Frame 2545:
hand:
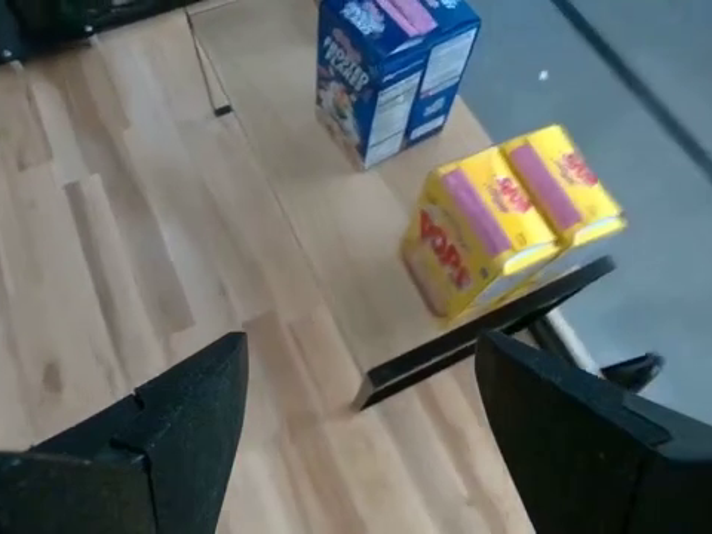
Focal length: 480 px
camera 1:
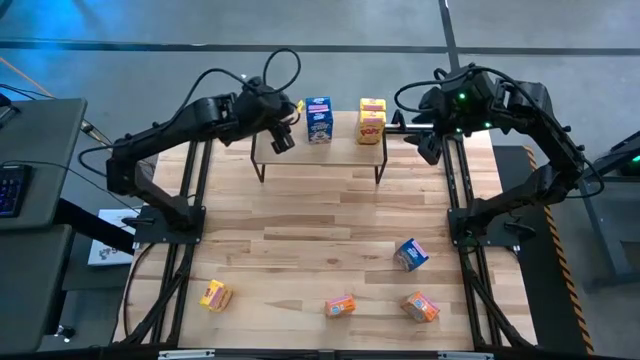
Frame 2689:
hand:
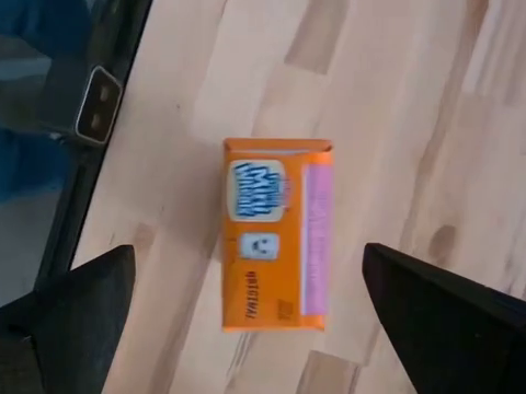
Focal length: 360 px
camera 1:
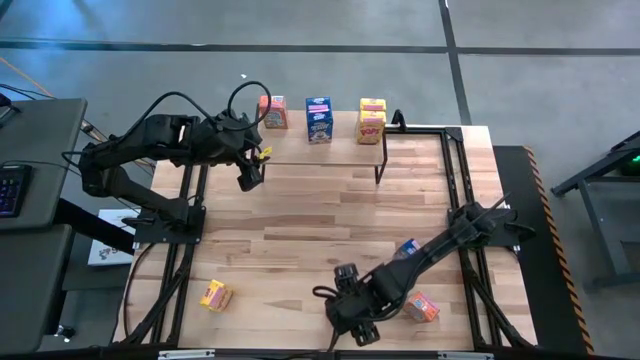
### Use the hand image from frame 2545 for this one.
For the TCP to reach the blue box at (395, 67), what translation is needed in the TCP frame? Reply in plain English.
36 millimetres right, 68 millimetres up and 243 millimetres forward from the fingertips.

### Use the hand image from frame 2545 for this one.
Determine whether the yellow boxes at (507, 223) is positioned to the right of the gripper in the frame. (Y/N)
Y

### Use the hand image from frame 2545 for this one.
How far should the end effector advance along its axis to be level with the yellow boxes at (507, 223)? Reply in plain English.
The yellow boxes at (507, 223) is 155 millimetres ahead.

